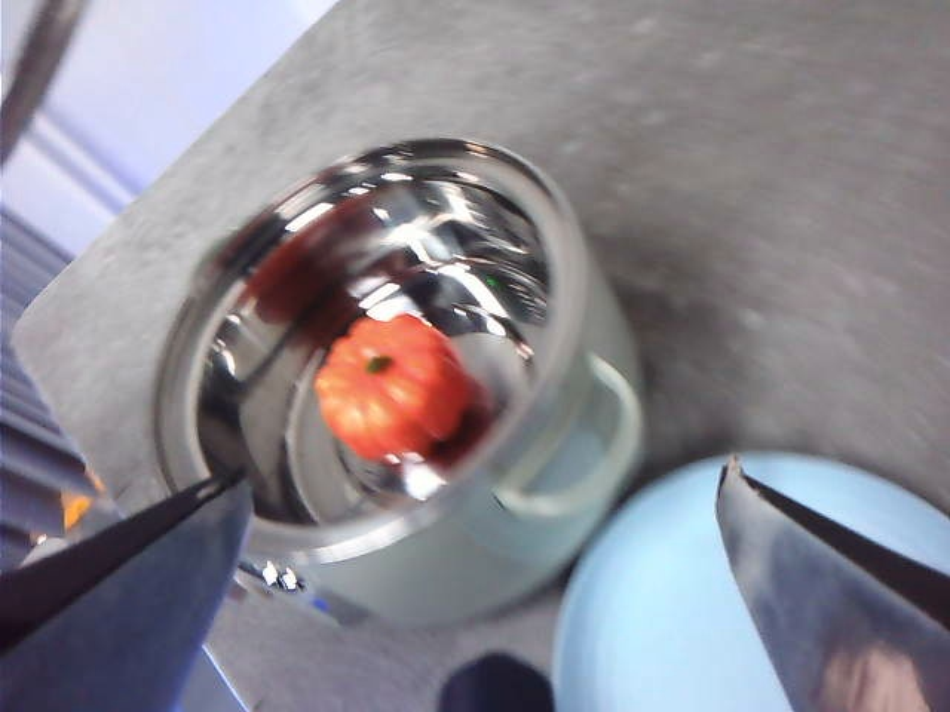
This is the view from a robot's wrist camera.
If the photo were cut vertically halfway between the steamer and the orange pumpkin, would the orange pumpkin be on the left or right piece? left
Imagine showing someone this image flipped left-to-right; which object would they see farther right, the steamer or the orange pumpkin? the orange pumpkin
